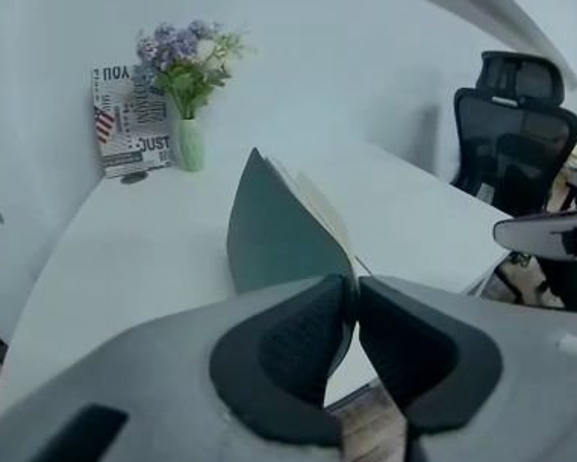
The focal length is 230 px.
Q: Calculate the distance from the point at (447, 118) to the point at (185, 179). Report lengths in cm. Leave out the unit.
A: 107.2
Q: Calculate the distance from the point at (227, 88) to the point at (394, 330). Report lengths in cm. Leave out the unit.
A: 62.7
Q: Calculate the distance from the point at (164, 105) to the point at (418, 152). Report lengths in cm. Leave out the unit.
A: 95.4
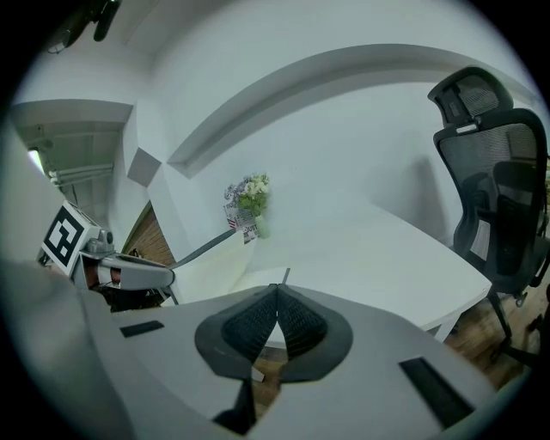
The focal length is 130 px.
Q: Calculate the distance from the point at (215, 171) to the point at (316, 284). Report lengths in cm. Leave out the unit.
A: 84.4
Q: Calculate the distance from the point at (263, 120) to the point at (168, 223). Report lengths in cm. Leave out the unit.
A: 95.9
Q: Calculate the distance from the point at (369, 241) to the point at (355, 170). Report lengths in cm. Leave out the unit.
A: 40.3
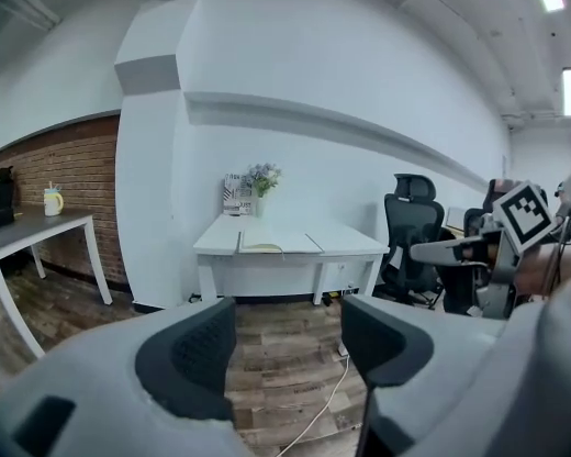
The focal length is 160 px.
Q: Calculate the distance from the point at (353, 78) to the point at (223, 229). Report lengths in cm. Leave out the unit.
A: 125.5
Q: Calculate the distance from the point at (347, 210) to the point at (420, 155). Report lengths in cm. Leave out the unit.
A: 98.6
Q: Calculate the distance from the point at (247, 358) to the point at (185, 125). Report lengths in cm. Leave out the unit.
A: 143.1
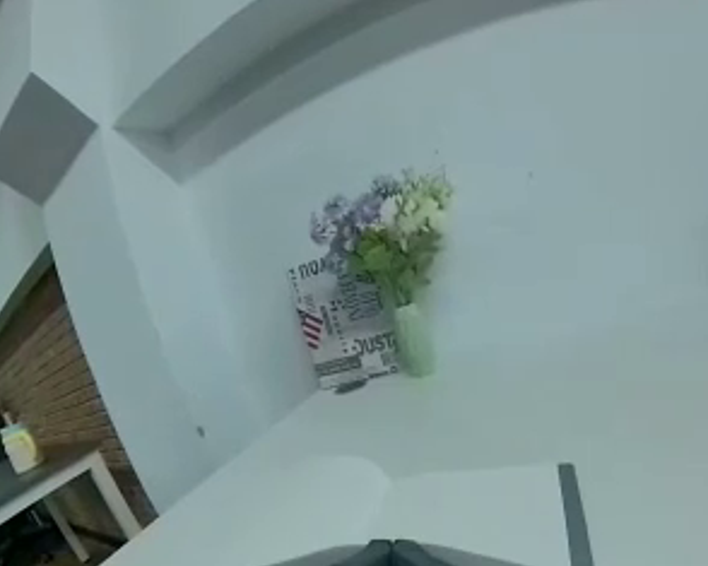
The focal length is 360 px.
Q: Calculate the distance from the point at (249, 237) to the point at (304, 417). Report lengths in cm. Leave out the unit.
A: 43.5
Q: Calculate the distance from the point at (432, 292) to the point at (275, 145). Report lengths in cm. Leave out the unit.
A: 44.8
Q: Calculate the distance from the point at (550, 242) to the point at (319, 201). Report lengths in cm. Leave out the unit.
A: 43.9
